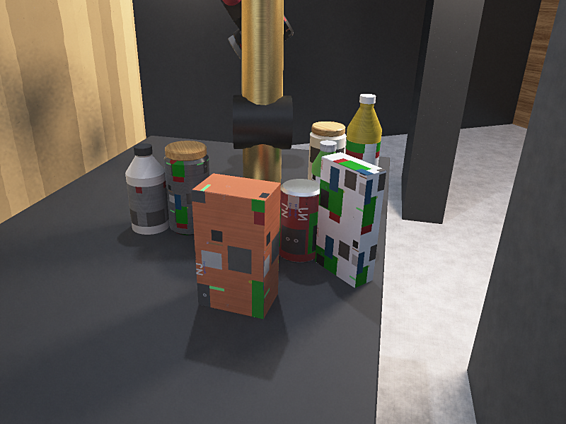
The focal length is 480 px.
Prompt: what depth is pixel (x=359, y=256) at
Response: 677 millimetres

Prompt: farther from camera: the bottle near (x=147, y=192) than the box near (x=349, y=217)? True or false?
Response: true

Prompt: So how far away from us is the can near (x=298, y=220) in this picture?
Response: 721 millimetres

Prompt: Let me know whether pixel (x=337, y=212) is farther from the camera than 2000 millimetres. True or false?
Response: false

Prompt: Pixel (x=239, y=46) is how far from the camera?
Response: 1072 millimetres

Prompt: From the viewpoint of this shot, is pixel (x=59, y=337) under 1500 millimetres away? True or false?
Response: true

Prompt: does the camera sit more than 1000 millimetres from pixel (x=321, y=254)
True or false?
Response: false

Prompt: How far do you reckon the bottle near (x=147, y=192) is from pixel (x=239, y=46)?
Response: 456 millimetres

